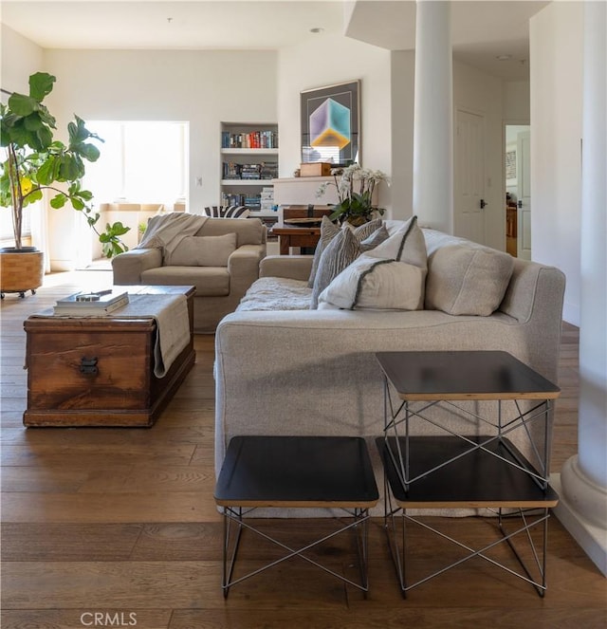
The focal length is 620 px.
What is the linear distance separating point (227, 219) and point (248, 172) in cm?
342

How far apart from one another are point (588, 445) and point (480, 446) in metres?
0.46

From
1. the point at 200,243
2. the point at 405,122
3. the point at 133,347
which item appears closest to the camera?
the point at 133,347

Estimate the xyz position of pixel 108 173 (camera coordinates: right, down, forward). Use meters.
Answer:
(-3.34, -2.42, 10.57)

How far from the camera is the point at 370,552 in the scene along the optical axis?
1.68 m

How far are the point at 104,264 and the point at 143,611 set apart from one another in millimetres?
8514

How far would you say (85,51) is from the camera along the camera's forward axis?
8367 millimetres

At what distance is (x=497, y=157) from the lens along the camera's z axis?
25.4 ft

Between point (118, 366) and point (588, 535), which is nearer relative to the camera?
point (588, 535)

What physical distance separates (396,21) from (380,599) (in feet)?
17.2

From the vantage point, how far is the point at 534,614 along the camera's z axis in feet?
4.63

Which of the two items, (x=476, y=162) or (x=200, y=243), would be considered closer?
(x=200, y=243)

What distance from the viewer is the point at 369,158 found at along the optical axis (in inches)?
277

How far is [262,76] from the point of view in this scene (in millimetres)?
8375

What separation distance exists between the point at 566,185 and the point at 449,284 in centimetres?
359

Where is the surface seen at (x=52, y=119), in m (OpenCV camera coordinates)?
(-2.33, -1.82, 5.74)

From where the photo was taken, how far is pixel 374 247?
2.67m

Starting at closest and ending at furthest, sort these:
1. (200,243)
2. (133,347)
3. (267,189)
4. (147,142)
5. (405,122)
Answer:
(133,347)
(200,243)
(405,122)
(267,189)
(147,142)

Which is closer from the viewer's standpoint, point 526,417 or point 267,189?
point 526,417

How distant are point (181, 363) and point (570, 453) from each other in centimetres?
199

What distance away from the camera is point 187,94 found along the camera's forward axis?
8.43m

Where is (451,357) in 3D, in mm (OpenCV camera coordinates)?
(391, 112, 1625)

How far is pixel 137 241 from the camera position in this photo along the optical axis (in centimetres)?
1056
